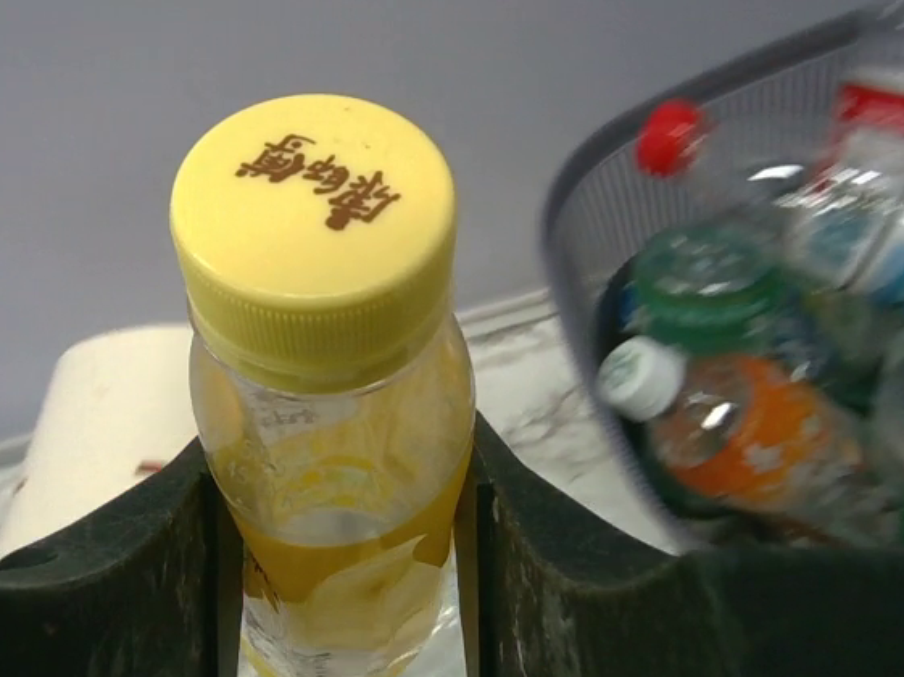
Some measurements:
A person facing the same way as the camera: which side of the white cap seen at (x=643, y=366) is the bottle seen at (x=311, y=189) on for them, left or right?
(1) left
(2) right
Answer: 1
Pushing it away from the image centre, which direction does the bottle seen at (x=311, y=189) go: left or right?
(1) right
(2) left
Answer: 2
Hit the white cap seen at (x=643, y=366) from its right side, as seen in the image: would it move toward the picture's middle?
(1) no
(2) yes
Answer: 2
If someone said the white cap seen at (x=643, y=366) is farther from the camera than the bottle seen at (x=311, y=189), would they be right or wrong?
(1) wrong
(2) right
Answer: 2
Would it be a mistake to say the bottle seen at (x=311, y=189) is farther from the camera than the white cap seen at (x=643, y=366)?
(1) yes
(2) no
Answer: 1
